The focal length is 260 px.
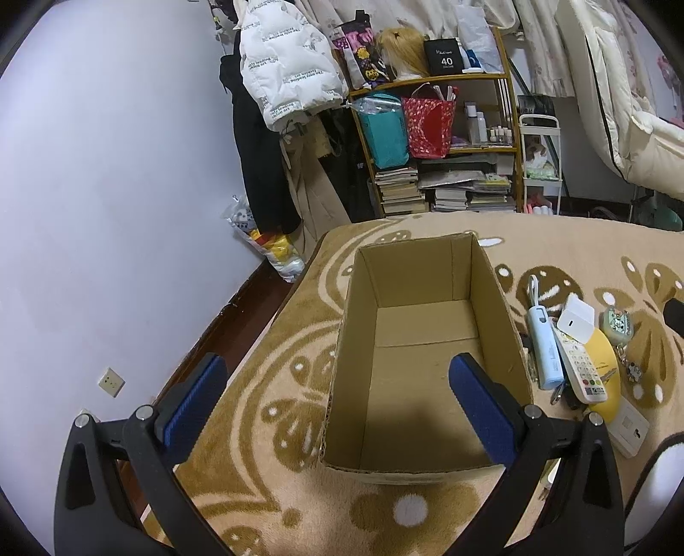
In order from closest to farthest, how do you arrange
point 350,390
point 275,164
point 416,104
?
point 350,390, point 416,104, point 275,164

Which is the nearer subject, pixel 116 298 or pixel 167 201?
pixel 116 298

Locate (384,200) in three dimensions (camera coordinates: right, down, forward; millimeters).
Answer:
(208, -358, 1157)

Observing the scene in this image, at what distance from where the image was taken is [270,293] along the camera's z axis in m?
1.353

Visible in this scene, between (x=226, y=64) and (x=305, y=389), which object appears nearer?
(x=305, y=389)

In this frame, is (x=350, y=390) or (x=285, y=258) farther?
(x=285, y=258)

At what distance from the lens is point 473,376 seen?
84 mm

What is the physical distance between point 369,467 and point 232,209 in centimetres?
112.9

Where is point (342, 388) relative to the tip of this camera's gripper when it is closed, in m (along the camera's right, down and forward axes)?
(0.003, 0.053, 0.069)

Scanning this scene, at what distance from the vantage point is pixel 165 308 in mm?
883

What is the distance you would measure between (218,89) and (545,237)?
1.382 meters

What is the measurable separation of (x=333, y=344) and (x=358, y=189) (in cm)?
97.1

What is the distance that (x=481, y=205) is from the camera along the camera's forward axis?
1059 millimetres

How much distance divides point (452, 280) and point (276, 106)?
2.373ft

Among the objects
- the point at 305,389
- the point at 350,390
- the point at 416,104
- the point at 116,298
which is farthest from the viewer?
the point at 416,104

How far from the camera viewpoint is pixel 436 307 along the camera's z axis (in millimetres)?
344

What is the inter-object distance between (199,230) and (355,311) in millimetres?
988

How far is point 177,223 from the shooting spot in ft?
2.973

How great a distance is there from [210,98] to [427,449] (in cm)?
139.8

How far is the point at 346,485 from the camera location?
0.207m

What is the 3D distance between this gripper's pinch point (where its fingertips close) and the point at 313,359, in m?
0.250

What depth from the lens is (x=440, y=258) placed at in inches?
11.85

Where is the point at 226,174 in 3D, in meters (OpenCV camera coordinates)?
(-0.516, -0.480, 1.073)

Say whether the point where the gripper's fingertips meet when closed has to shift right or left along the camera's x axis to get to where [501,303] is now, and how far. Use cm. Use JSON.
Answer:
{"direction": "right", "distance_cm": 14.4}

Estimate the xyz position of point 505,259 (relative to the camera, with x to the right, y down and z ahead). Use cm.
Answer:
(27.7, -3.1, 37.3)

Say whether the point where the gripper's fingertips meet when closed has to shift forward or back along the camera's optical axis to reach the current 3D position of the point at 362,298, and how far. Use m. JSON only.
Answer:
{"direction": "forward", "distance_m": 0.167}

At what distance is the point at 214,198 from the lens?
104.2 cm
